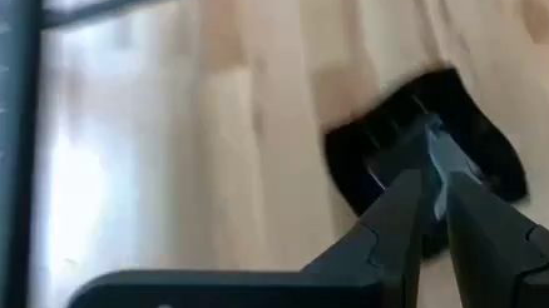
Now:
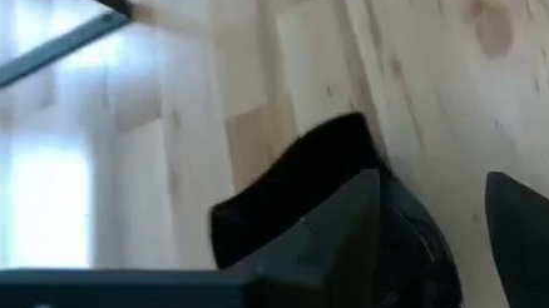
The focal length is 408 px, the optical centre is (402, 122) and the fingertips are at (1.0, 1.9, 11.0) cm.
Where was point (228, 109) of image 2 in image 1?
[312, 61]
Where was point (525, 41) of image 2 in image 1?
out of view
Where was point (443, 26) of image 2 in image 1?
[500, 15]
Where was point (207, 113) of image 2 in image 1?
[291, 63]
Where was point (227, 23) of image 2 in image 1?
out of view
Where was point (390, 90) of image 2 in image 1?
[457, 58]
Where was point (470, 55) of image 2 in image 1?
[520, 38]
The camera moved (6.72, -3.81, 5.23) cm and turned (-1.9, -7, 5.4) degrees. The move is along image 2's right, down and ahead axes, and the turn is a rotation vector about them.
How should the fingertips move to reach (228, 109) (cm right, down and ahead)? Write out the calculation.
In image 1: (312, 61)
Lens distortion: small
Without the rotation = (312, 61) rotated by (1.9, 7, -5.4) degrees = (357, 55)
Shift in x = 357 - 228 = 129 px
Pixels from centre = 357 - 402 = -45 px
Depth = (focal length * move right - pixels from centre * move ahead) / shift = (408 * 6.72 - (-45) * 5.23) / 129 = (2741.76 - (-235.35)) / 129 = 2977.11 / 129 = 23.1 cm
Right of the camera = (x - centre x) * depth / focal length = (228 - 402) * 23.1 / 408 = -9.9 cm
Down from the camera = (y - centre y) * depth / focal length = (109 - 122) * 23.1 / 408 = -0.7 cm
From the fingertips = (right, down, depth) - fingertips = (-9.9, -0.7, 23.1) - (1.0, 1.9, 11.0) = (-10.9, -2.6, 12.1) cm
Between the fingers? no
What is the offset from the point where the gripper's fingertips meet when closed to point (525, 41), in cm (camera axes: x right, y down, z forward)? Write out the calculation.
In image 1: out of view, so can't triangulate
Depth ~ 18.3 cm
Right of the camera = (x - centre x) * depth / focal length = (525 - 402) * 18.3 / 408 = 5.5 cm
Down from the camera = (y - centre y) * depth / focal length = (41 - 122) * 18.3 / 408 = -3.6 cm
From the fingertips = (right, down, depth) - fingertips = (5.5, -3.6, 18.3) - (1.0, 1.9, 11.0) = (4.5, -5.5, 7.3) cm
Between the fingers? no
